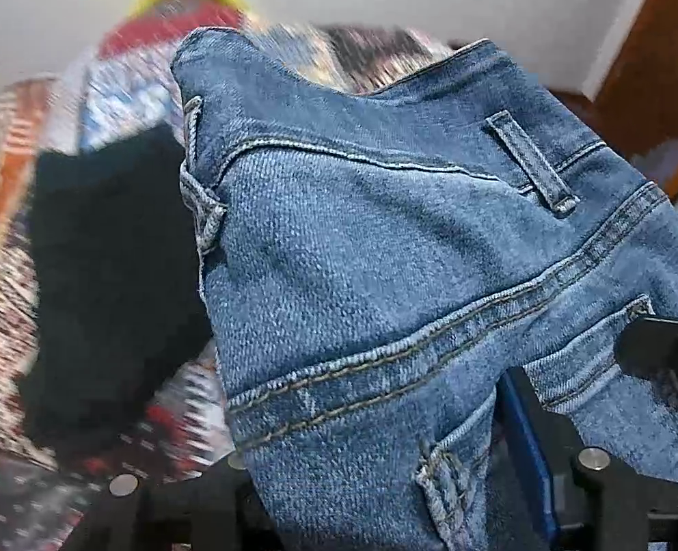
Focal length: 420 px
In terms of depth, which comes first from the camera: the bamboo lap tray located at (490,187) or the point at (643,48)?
I can't answer that: there isn't a bamboo lap tray in the photo.
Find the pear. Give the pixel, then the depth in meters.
I don't see the pear anywhere in the frame.
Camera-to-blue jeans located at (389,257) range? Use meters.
The depth is 0.108 metres.
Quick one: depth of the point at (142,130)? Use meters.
Somewhere near 0.439 metres.
